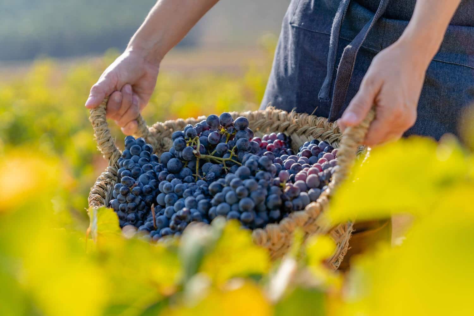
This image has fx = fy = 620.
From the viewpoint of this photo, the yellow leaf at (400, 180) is 18.8 inches away.
